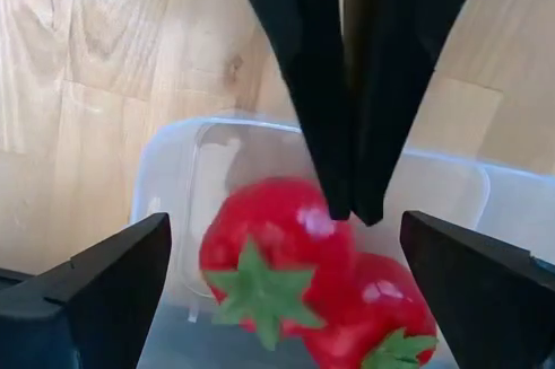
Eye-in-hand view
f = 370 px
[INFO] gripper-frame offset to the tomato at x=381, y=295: Right by 4.6 centimeters, down by 4.9 centimeters, forward by 3.3 centimeters.
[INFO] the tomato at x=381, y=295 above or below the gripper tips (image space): Below.
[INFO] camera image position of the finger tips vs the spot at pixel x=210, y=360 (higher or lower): Higher.
